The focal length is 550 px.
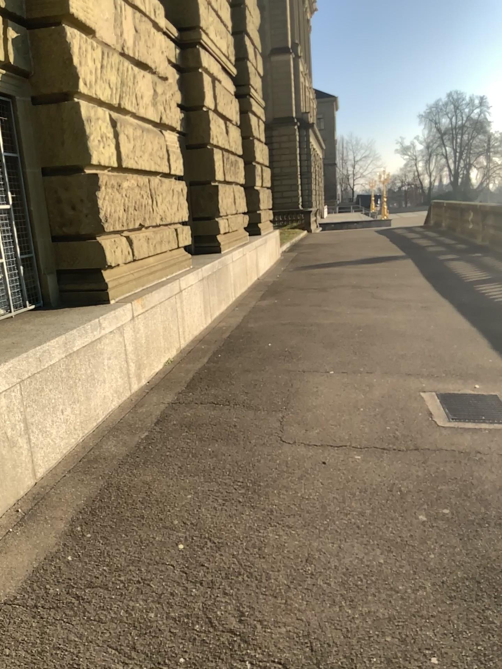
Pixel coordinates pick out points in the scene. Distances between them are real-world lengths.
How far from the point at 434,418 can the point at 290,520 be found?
4.94 feet

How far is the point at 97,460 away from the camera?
3.24m

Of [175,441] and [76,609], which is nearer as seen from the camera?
[76,609]

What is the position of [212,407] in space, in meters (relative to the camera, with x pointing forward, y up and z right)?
(3.98, -0.58, -0.27)

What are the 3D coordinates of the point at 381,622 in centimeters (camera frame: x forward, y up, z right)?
(196, -105, 47)

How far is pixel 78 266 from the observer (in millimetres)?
4383

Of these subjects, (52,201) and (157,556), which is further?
(52,201)

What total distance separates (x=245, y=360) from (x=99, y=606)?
3.03 metres

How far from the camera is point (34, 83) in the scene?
4004mm

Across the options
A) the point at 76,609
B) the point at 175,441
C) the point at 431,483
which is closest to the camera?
the point at 76,609

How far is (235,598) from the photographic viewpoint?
6.88 ft

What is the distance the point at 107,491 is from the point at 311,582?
124cm

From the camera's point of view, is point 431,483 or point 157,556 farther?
point 431,483

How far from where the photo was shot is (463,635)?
1895mm

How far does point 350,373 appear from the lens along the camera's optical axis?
4.57m

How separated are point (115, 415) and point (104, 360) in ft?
1.31

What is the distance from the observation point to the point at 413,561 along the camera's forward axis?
229 centimetres

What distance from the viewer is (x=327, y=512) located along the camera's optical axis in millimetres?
2648

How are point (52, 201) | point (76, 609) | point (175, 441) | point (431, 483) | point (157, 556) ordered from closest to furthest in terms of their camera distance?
point (76, 609), point (157, 556), point (431, 483), point (175, 441), point (52, 201)

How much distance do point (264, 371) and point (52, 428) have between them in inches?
78.3

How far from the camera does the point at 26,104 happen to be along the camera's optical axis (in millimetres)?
4043

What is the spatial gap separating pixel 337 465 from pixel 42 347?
1806 millimetres

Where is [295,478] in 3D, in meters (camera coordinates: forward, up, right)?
(2.97, -0.81, 0.25)
